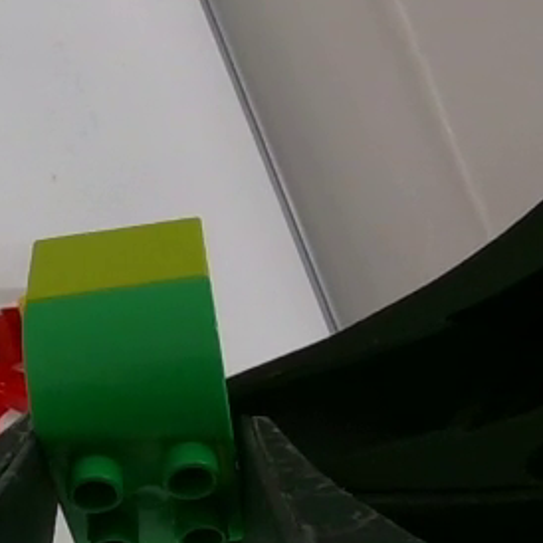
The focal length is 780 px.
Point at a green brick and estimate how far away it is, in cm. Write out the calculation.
Pixel: (163, 250)
Endpoints: (32, 270), (203, 246)
Size in the image = √((203 - 32)² + (270 - 246)²) = 173 px
Actual size ≈ 3.1 cm
Distance = focal length · actual size / size in the image = 780 · 3.1 / 173 = 14.0 cm
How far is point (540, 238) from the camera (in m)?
0.152
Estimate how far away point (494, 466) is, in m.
0.131
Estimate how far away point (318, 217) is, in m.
0.792
